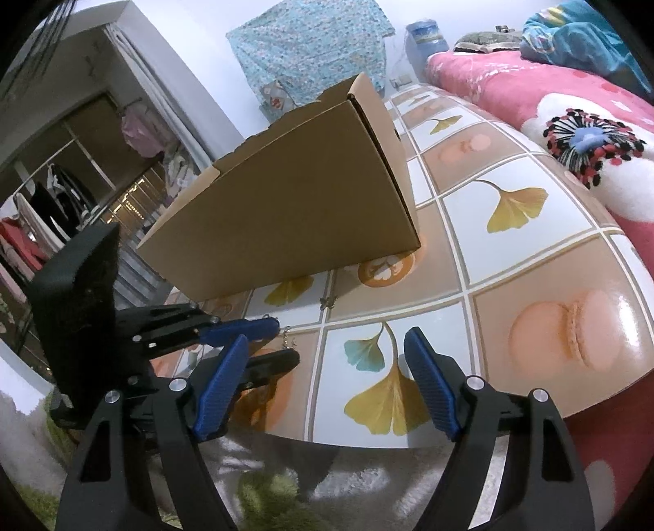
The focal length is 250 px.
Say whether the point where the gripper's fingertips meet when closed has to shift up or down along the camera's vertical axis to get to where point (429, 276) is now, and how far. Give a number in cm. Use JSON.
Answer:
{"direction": "up", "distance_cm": 3.2}

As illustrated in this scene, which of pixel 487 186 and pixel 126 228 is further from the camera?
pixel 126 228

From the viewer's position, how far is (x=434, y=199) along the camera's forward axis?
19.3cm

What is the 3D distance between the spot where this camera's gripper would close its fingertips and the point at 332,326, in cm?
4.1

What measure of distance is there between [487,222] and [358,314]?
0.108m

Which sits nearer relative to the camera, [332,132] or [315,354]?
[332,132]

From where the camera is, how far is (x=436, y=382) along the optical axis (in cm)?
7.4

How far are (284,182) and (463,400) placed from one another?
14.4 centimetres

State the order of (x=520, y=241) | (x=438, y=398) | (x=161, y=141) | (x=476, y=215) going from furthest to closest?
1. (x=161, y=141)
2. (x=476, y=215)
3. (x=520, y=241)
4. (x=438, y=398)

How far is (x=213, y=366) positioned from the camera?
8.8 cm

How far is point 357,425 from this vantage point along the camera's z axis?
4.52 inches

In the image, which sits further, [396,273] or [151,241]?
[151,241]

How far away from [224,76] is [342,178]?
2.255 meters

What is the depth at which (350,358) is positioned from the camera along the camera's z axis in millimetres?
145

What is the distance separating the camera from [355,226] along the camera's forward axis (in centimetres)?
16.7

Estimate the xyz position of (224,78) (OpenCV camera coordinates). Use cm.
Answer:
(-84.0, -160.3, 151.8)

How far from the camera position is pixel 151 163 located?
2.217 metres

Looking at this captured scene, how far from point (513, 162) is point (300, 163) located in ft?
0.541

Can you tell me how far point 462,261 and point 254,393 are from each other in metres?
0.169

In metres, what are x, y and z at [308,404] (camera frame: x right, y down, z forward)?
(-0.010, 0.083, 0.138)

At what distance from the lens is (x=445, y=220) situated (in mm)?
170

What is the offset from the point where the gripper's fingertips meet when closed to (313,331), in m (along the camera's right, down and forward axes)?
(-0.009, 0.007, 0.046)

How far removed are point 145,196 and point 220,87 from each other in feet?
4.973

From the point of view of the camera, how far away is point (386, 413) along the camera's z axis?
0.111 m

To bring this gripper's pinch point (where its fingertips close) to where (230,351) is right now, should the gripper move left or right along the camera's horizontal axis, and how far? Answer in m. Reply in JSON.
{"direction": "left", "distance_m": 0.041}

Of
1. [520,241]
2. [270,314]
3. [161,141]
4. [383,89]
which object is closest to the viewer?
[520,241]

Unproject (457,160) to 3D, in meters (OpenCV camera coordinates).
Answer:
(0.125, -0.104, 0.198)
